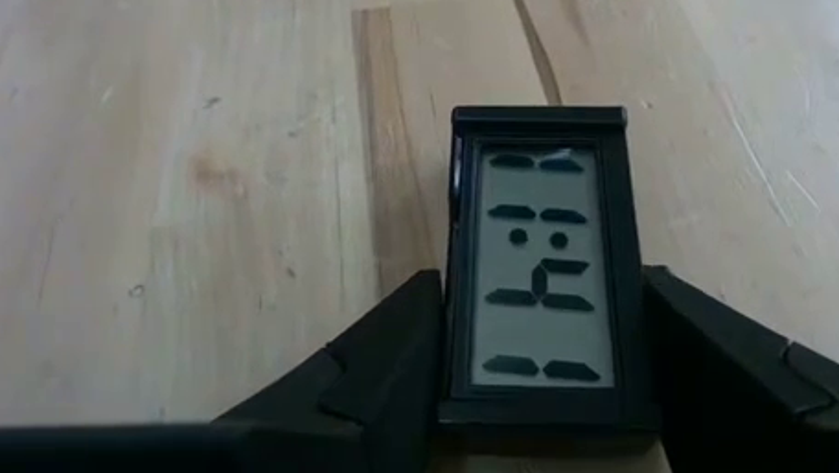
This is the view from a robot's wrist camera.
Fingertips to the flat black rectangle at (543, 269): how far? Answer in mm. Number only.
10
